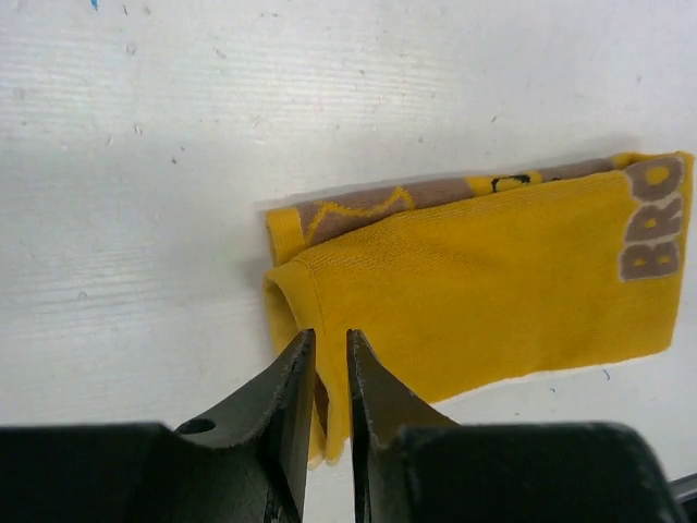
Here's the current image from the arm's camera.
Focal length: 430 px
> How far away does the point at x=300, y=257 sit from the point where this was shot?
approx. 18.4 centimetres
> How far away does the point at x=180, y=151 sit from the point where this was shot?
approx. 18.3 centimetres
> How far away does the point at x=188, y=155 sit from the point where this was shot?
approx. 18.5 centimetres
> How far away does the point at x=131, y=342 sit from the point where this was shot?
approx. 19.9 centimetres
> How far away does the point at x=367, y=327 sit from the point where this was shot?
approx. 20.2 centimetres
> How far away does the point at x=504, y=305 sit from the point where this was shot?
approx. 22.9 centimetres
